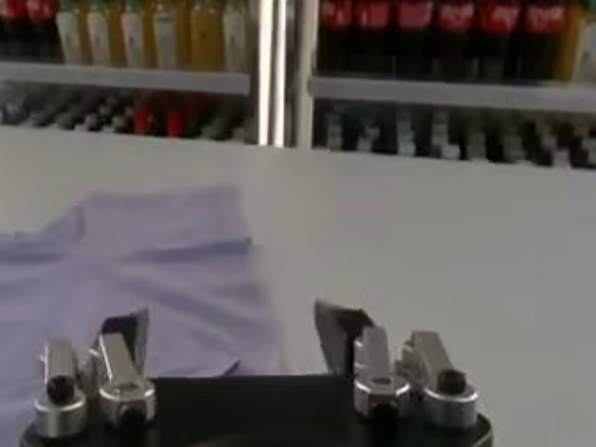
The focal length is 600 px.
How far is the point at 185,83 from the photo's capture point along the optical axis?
117.3 centimetres

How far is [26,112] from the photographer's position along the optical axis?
1377mm

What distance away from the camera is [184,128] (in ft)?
4.093

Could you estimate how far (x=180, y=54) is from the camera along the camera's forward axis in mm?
1172

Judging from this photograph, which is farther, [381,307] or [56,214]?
[56,214]

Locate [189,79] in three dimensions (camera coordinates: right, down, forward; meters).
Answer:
(-0.219, -0.288, 1.164)

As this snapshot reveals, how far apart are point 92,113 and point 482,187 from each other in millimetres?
1064

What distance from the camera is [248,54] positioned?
3.725ft

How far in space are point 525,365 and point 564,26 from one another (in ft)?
2.770

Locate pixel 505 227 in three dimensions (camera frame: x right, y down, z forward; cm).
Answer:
(17.7, 0.2, 54.4)

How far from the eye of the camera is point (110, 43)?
3.870ft

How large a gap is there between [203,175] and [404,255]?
228mm

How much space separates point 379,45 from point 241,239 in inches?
28.84

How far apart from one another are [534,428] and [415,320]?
0.336ft

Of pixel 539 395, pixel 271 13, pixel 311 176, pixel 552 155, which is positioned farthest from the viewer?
pixel 552 155

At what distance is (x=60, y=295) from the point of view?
0.431m

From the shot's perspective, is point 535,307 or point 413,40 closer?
point 535,307

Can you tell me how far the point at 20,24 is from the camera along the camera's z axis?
3.912 ft

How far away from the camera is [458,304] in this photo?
1.473 feet

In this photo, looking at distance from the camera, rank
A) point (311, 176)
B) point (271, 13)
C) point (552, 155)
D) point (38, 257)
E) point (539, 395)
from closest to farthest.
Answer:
point (539, 395)
point (38, 257)
point (311, 176)
point (271, 13)
point (552, 155)

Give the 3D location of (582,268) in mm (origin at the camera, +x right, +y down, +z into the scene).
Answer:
(219, 34, 497)

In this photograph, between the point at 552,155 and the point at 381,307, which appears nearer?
the point at 381,307

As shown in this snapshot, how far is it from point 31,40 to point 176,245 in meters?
0.965
